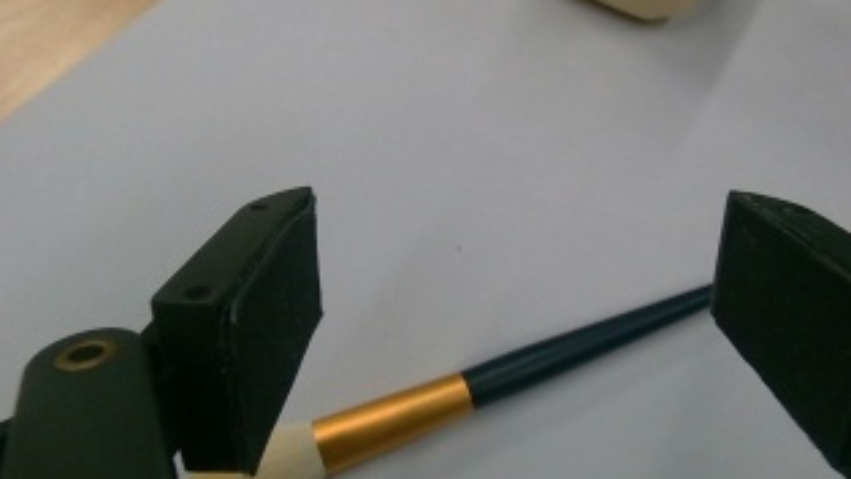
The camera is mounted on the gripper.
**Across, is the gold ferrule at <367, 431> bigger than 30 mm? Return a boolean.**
false

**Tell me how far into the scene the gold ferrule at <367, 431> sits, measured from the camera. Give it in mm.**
170 mm or so.

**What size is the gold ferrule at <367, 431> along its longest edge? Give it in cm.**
Somewhere around 4.5 cm.

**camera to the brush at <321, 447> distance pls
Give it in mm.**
Its depth is about 166 mm.

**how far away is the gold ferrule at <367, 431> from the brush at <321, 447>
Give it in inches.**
Best guess: 0.5 in.

